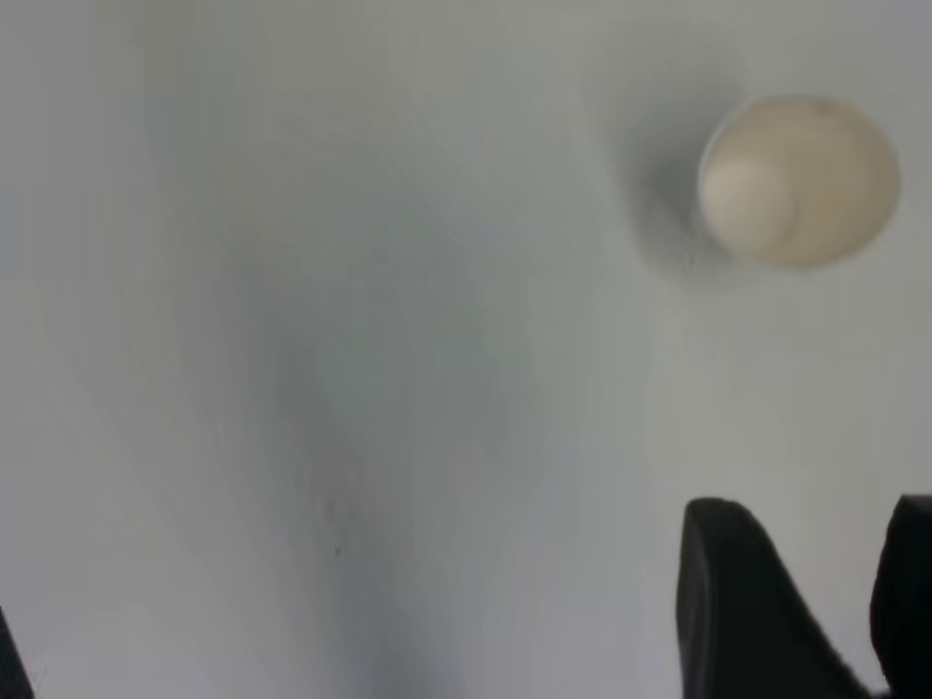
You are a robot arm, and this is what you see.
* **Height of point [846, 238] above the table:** 41mm.
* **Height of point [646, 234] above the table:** 0mm.
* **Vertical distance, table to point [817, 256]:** 31mm.
